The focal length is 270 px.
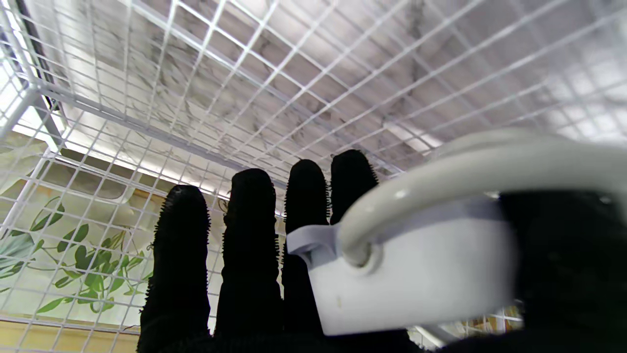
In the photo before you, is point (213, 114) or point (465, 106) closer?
point (465, 106)

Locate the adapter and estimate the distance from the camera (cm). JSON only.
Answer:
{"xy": [411, 280], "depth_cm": 5.9}

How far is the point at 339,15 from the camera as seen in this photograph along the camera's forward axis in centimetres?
10.6

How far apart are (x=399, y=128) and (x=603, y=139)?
101 millimetres

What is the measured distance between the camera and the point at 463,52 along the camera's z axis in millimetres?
107

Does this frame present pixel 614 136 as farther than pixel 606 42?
Yes

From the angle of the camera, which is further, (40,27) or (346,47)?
(40,27)

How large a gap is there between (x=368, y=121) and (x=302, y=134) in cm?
5.0

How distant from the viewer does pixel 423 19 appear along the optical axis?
10.0cm

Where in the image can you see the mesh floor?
[244, 97]

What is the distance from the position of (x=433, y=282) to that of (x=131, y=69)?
7.68 inches

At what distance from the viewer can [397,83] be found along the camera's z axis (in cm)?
13.2

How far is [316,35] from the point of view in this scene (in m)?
0.116

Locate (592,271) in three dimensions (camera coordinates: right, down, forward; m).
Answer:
(0.053, 0.017, 0.049)

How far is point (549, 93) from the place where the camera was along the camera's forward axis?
11.7 centimetres

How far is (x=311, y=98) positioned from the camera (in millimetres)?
156

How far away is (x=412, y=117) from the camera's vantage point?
0.153 metres

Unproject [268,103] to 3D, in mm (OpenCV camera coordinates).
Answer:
(-24, -48, 169)
